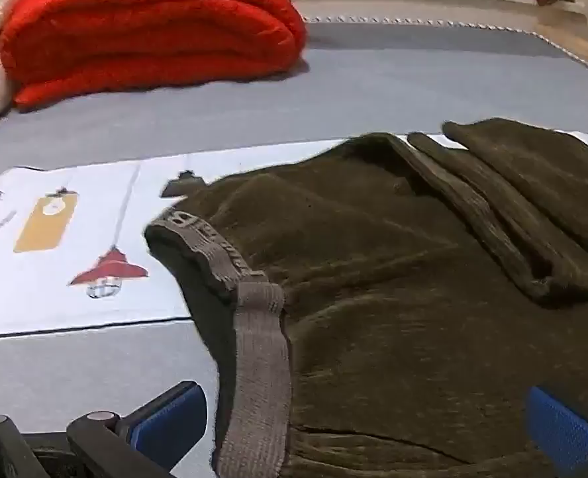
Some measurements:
Query: depth of point column 396, row 124
Result: 73.8 centimetres
Query: Point column 557, row 366 and point column 21, row 63: which of them is farther from the lens?
Result: point column 21, row 63
Query: What is the distance between point column 400, row 334 and point column 21, row 63, measured point to point?
Result: 88.0 centimetres
Query: From where the camera is, is point column 73, row 258 the more distant one compared to point column 244, row 149?
Result: nope
Query: Checking: how far is point column 400, row 334 from my camera right now?
Result: 36.7 centimetres
